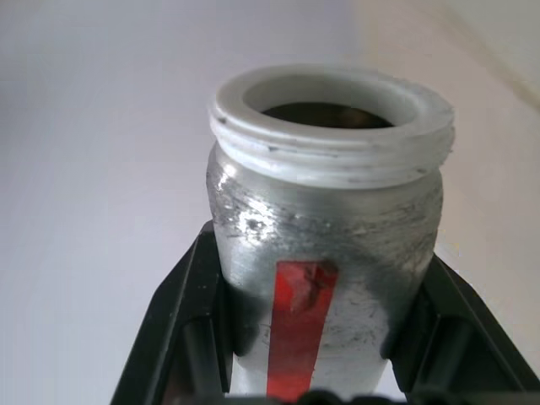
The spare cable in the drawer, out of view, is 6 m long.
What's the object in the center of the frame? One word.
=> Container
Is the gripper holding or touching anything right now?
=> Yes, it's holding a silver container with a white rim and a red stripe.
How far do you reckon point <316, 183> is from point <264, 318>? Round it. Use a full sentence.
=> Measured point to point, point <316, 183> and point <264, 318> are 1 inch apart.
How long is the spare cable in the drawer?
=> The spare cable is 6 m long.
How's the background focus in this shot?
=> Soft and blurry
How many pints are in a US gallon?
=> 8 pints
